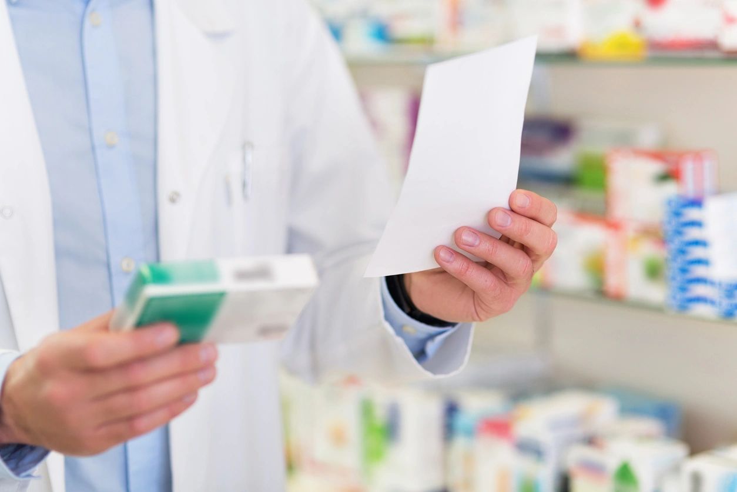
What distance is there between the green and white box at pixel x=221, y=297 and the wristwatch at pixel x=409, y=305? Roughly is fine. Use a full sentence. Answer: The Euclidean distance from the green and white box at pixel x=221, y=297 to the wristwatch at pixel x=409, y=305 measures 33 centimeters.
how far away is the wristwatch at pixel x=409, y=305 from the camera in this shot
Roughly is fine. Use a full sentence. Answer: From where the picture was taken, the wristwatch at pixel x=409, y=305 is about 110 centimeters away.
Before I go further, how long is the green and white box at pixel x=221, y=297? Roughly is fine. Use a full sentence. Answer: Lengthwise, the green and white box at pixel x=221, y=297 comes in at around 12 centimeters.
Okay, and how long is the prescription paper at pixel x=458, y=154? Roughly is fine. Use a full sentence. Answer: The physical length of the prescription paper at pixel x=458, y=154 comes to roughly 18 centimeters.
